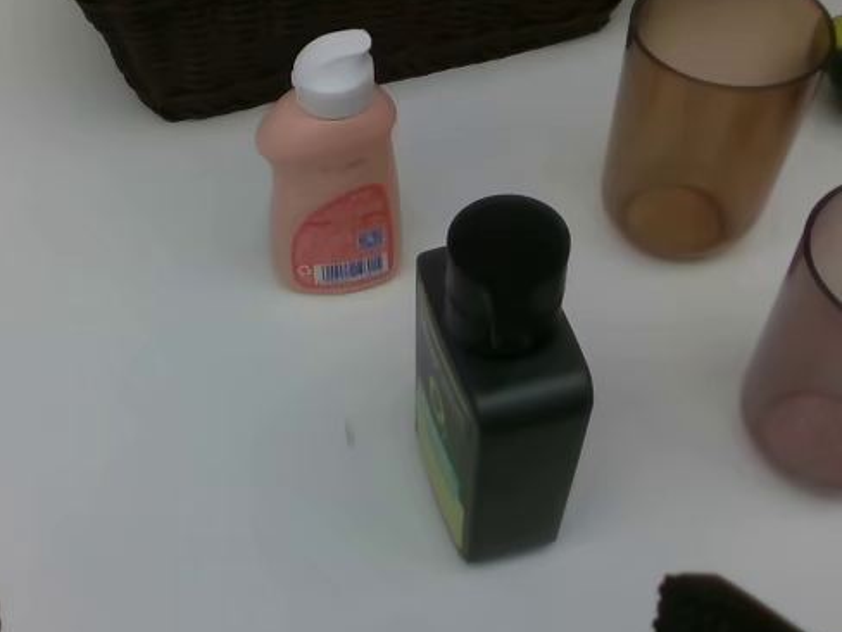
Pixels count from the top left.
The distance separating the cup at 711,107 and the pump bottle at 333,176 is roughly 134 mm.
The estimated width of the pump bottle at 333,176 is 48 mm.
